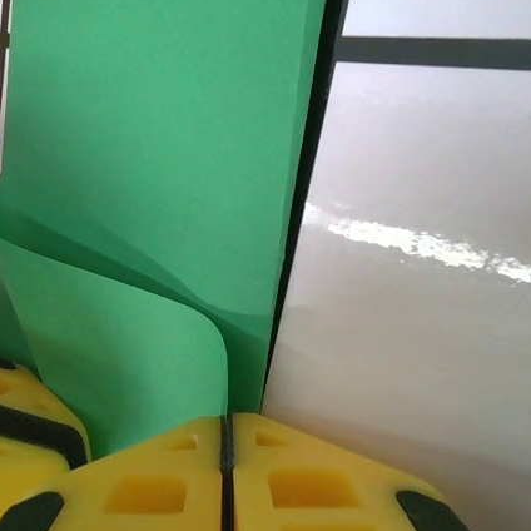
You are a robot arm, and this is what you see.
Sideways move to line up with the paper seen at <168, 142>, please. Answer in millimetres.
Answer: Left 12 mm
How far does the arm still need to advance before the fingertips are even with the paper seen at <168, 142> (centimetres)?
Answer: 3.2 cm
